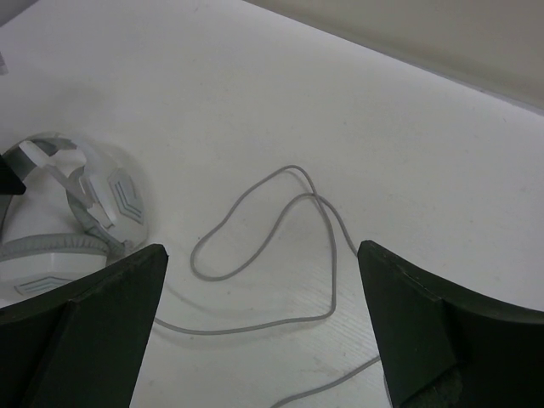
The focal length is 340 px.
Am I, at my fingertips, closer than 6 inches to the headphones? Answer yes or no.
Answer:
No.
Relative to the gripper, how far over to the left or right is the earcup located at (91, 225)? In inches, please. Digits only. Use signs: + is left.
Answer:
7.5
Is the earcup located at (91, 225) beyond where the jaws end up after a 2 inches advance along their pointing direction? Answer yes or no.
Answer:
Yes.
